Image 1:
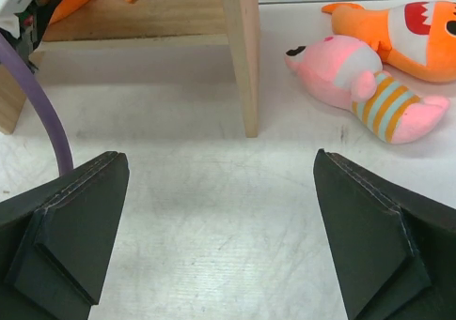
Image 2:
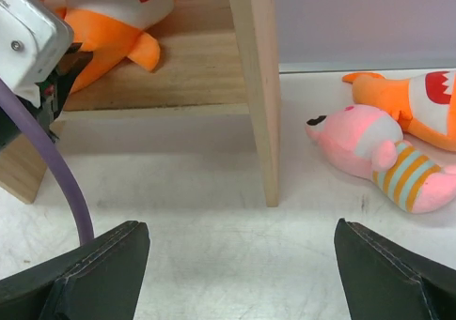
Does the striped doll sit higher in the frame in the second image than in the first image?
no
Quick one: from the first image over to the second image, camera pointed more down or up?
up
